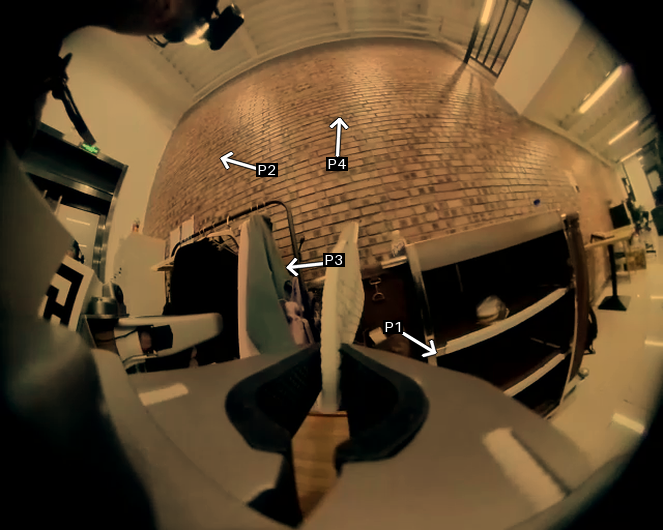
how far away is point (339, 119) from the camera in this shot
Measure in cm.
around 101.2 cm
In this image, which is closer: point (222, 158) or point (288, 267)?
point (288, 267)
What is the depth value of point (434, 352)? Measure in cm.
around 33.8 cm
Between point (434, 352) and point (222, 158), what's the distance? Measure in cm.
around 204.3 cm
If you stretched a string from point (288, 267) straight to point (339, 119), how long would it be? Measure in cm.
around 125.6 cm
